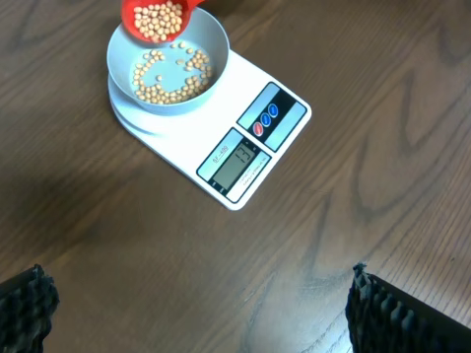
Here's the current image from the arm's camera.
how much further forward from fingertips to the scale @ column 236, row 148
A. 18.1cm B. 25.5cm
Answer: B
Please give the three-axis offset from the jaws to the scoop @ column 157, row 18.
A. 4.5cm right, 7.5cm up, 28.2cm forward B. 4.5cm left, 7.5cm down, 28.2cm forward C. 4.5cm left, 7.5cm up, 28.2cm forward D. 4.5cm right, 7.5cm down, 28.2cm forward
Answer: C
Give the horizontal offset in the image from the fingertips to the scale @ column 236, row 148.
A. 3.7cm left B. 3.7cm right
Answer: B
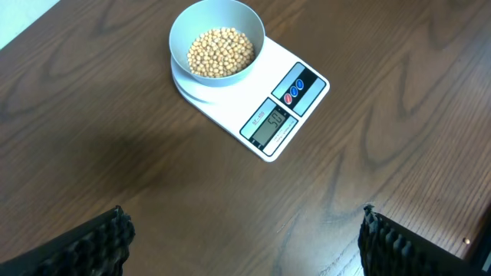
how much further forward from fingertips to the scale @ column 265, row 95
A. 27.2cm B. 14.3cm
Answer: A
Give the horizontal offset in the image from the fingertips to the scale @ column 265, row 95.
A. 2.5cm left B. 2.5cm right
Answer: B
